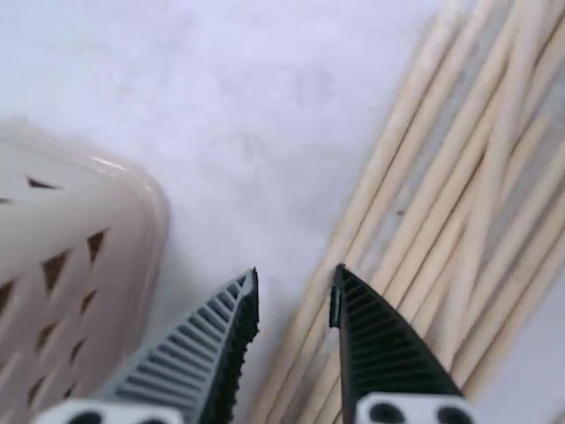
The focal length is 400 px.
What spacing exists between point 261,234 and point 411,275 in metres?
0.052

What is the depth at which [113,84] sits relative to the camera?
133 mm

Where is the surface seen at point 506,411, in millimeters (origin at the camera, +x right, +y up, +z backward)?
(79, -70, -141)

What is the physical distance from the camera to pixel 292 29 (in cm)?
12.1

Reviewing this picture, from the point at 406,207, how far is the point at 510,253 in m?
0.034

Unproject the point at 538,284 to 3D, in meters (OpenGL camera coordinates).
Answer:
(0.080, -0.022, -0.125)

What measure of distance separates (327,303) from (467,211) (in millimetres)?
55

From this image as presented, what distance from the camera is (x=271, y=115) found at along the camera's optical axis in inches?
5.03

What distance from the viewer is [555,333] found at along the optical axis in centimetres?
13.1

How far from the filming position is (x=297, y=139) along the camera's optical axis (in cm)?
12.9

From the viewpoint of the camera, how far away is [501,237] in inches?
4.91

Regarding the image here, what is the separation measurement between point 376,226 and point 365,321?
0.037 meters

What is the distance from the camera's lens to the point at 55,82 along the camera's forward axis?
13.5cm

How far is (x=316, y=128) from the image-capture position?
0.416 ft

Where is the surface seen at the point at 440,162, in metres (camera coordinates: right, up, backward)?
(0.048, 0.015, -0.121)

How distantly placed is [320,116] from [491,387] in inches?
4.36

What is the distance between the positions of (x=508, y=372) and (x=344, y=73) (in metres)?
0.114

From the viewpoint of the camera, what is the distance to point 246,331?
11.5 cm
